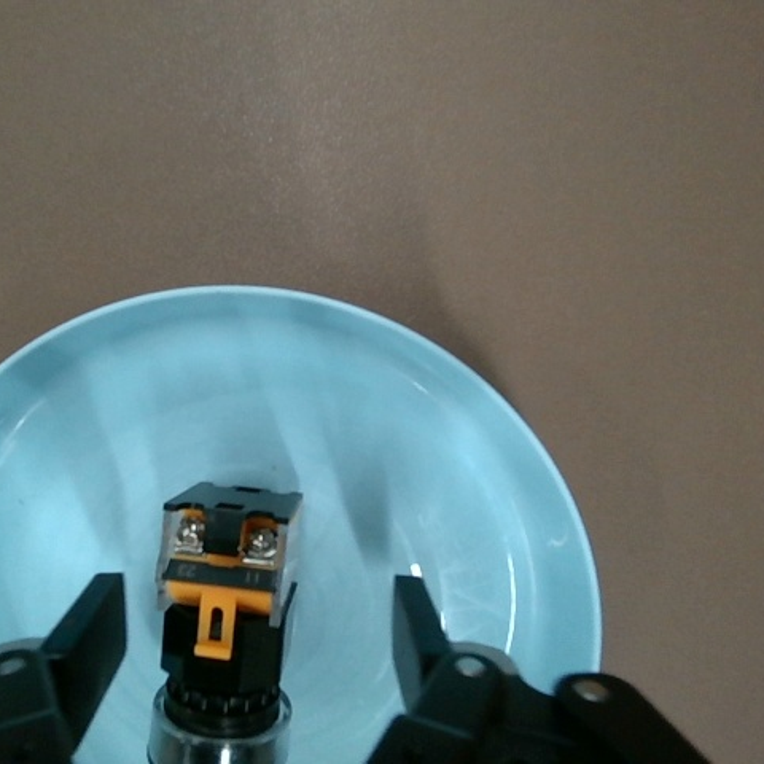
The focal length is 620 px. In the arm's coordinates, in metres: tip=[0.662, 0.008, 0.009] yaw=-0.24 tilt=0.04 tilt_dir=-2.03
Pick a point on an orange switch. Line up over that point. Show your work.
Orange switch: at (229, 591)
Going straight down, the gripper lands at: (257, 622)
Error right in the image ~ -0.004 m
Error up in the image ~ 0.020 m
Image right, in the arm's axes = (cos(yaw), sin(yaw)) = (cos(-0.24), sin(-0.24)) = (0.971, -0.238)
Image up, in the arm's axes = (-sin(yaw), cos(yaw)) = (0.238, 0.971)
Move = error right * image right + error up * image up = -0.004 * (0.971, -0.238) + 0.020 * (0.238, 0.971) = (0.001, 0.020) m
New position = tip + move = (0.662, 0.008) + (0.001, 0.020) = (0.663, 0.028) m
Length of the move = sqrt(0.001**2 + 0.020**2) = 0.02002 m
Lined up to begin with (within 0.02 m)? 0.02002 >= 0.02, so no
